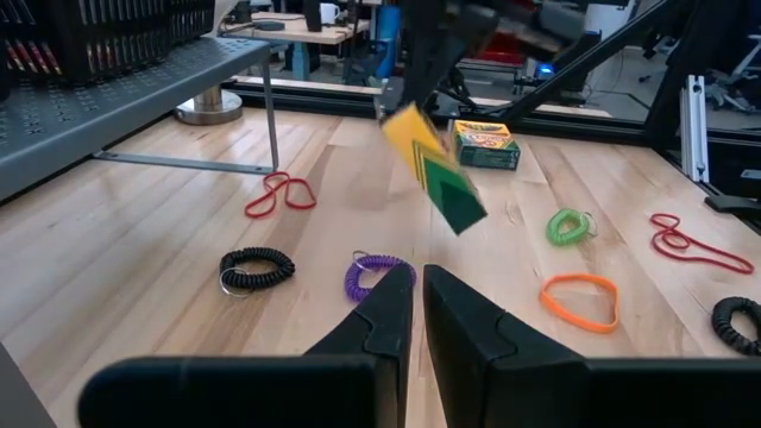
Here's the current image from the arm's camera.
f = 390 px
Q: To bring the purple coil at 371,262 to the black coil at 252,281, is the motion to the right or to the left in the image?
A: left
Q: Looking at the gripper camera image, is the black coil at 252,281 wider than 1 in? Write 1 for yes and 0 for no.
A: 1
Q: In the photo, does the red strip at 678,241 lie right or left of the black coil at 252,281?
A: right
